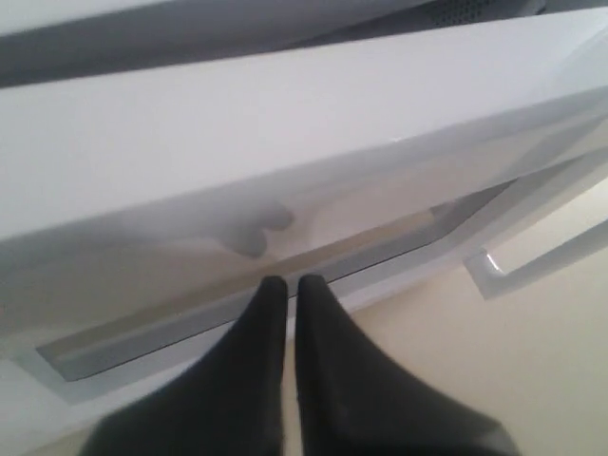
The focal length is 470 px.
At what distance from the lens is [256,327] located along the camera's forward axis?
90 mm

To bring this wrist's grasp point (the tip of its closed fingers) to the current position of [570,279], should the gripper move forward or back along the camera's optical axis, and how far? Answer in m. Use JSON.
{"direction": "forward", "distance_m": 0.286}

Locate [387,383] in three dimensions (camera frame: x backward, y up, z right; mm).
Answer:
(-70, -26, 13)

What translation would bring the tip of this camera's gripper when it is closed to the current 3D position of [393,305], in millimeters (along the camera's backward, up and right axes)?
(-233, -42, 67)

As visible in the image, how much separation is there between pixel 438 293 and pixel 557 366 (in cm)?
10.4

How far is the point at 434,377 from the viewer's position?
333 millimetres

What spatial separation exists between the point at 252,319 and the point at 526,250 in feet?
1.267

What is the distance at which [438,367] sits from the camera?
0.338m

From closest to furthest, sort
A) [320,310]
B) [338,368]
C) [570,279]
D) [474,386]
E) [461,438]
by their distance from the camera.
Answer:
1. [461,438]
2. [338,368]
3. [320,310]
4. [474,386]
5. [570,279]

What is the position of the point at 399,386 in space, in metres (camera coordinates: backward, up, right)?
(-0.069, -0.026, 0.014)

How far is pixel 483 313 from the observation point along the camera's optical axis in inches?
14.53

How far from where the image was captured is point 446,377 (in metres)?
0.336

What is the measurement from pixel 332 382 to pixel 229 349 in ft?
0.065

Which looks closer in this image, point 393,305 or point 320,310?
point 320,310

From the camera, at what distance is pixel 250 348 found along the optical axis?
8.2cm

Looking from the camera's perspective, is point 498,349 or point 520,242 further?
point 520,242

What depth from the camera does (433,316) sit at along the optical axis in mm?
357

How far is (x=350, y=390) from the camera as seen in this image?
0.219 feet

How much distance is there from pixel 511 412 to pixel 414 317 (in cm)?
9.1

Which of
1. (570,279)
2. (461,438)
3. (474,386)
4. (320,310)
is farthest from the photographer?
(570,279)

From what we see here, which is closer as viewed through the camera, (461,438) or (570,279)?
(461,438)

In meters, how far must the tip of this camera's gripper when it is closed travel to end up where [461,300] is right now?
0.282

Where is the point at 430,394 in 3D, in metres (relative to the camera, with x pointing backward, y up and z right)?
(-0.067, -0.027, 0.018)

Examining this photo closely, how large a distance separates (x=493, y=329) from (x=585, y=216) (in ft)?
0.574

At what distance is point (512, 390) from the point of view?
1.127ft
